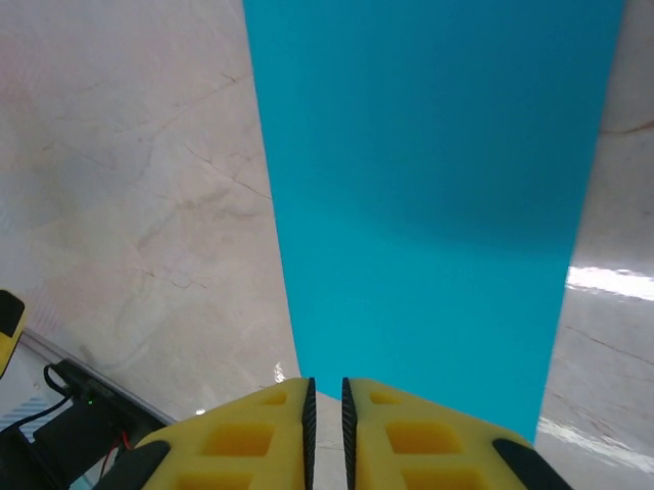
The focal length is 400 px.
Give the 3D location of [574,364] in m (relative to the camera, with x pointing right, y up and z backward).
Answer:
(0.075, -0.035, -0.118)

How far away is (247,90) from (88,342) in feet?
1.162

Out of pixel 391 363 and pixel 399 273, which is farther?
pixel 391 363

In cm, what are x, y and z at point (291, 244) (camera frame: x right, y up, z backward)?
(-1.3, 0.1, -16.6)

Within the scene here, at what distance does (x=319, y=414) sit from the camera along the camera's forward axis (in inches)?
8.22

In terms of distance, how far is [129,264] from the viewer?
0.264 meters

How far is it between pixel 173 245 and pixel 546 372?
0.605ft

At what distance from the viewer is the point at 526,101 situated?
97 millimetres

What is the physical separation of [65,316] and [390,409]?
0.425 m

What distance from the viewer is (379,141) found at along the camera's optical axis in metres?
0.124

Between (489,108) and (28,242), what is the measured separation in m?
0.413

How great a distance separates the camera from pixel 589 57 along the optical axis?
0.285 ft

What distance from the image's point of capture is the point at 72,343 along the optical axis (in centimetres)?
42.8

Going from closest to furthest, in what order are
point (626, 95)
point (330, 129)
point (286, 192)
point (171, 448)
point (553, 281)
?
point (171, 448) < point (626, 95) < point (553, 281) < point (330, 129) < point (286, 192)

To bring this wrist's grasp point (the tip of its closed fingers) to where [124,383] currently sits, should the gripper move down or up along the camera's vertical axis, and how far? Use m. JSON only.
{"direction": "down", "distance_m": 0.096}

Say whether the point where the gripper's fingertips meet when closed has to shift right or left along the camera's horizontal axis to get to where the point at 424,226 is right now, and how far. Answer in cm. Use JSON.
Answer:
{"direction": "right", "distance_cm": 3.1}

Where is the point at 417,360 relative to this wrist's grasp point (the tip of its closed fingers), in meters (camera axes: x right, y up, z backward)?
(0.035, -0.009, -0.060)

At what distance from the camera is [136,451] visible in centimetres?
6.1

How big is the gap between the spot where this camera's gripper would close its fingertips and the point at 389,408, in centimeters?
2.3

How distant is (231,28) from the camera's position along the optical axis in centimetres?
13.8

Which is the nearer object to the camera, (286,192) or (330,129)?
(330,129)

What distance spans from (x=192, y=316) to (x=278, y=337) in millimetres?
71

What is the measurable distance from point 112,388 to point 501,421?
39.6 cm

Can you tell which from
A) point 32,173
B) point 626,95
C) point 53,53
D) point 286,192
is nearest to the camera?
point 626,95

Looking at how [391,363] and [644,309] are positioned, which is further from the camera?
[391,363]

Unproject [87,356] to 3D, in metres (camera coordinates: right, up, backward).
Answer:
(-0.246, -0.116, -0.417)

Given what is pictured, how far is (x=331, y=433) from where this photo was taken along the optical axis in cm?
21.0
